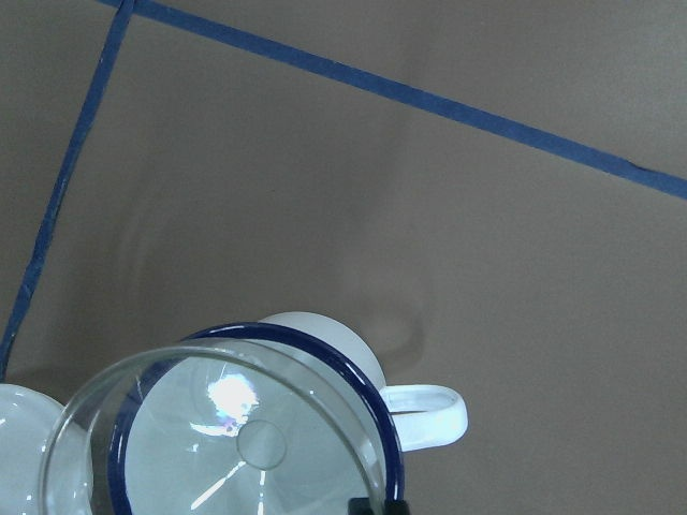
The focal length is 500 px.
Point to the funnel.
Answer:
(215, 429)

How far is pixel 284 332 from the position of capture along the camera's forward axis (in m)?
0.185

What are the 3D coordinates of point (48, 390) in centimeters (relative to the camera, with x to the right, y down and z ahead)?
(-17.5, 7.7, 29.5)

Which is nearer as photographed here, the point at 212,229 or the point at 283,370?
the point at 283,370

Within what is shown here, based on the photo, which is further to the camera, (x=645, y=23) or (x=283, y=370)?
(x=645, y=23)

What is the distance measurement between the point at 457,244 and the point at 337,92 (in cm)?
10.6

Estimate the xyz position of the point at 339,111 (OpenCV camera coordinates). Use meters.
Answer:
(-0.002, -0.082, 0.275)

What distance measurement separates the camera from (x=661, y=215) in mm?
259

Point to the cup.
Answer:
[322,334]

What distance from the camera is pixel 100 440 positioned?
197 millimetres

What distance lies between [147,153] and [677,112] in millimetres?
287

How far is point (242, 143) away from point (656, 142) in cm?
22.1

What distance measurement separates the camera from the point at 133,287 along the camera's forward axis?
0.946ft

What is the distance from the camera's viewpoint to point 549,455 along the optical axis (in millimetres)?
266

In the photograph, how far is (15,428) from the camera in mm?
281

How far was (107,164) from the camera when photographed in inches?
11.38

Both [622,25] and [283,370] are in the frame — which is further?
[622,25]

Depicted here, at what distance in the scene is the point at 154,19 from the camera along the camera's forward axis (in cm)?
28.6

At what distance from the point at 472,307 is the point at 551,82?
0.414 ft
